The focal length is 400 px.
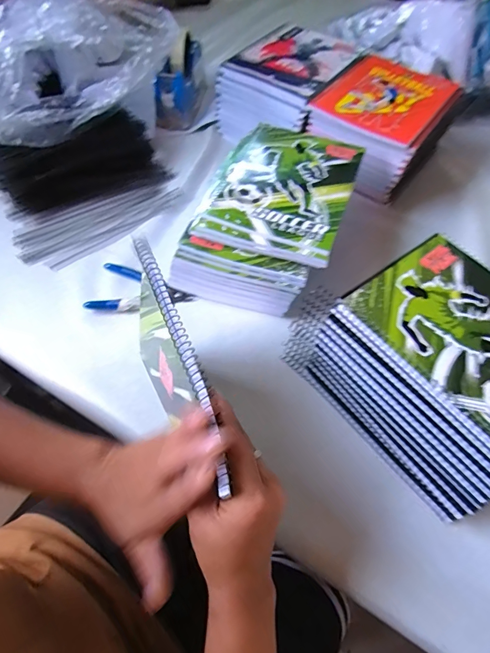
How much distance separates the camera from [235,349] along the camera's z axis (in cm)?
45.4

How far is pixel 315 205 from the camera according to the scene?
1.465ft

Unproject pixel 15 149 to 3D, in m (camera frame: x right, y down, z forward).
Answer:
(-0.299, -0.231, 0.516)

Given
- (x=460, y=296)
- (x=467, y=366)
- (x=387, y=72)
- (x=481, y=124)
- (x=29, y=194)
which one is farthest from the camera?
(x=481, y=124)

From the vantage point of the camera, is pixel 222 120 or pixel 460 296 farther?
pixel 222 120

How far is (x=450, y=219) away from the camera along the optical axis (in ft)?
1.94

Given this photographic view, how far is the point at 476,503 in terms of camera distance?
327 millimetres

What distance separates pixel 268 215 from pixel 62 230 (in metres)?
0.30

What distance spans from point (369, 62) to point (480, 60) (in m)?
0.20

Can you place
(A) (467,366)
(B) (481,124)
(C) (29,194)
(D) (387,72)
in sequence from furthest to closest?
(B) (481,124) → (D) (387,72) → (C) (29,194) → (A) (467,366)

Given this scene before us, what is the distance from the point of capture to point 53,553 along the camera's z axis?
414 mm

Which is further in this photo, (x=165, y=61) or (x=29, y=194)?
(x=165, y=61)

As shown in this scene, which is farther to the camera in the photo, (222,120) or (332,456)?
(222,120)

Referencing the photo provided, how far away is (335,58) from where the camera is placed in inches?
24.17

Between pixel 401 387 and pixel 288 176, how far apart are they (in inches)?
11.06

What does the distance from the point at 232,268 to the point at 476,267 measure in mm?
244

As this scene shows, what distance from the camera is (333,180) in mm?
475

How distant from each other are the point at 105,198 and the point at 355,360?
1.429 ft

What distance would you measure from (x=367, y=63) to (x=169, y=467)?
663 millimetres

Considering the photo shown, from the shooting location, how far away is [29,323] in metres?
0.47

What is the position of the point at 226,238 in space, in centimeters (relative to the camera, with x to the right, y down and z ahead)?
(-2.1, -9.7, 43.6)

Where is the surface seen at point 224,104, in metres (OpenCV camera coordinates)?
(-0.033, -0.352, 0.627)

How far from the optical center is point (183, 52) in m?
0.65
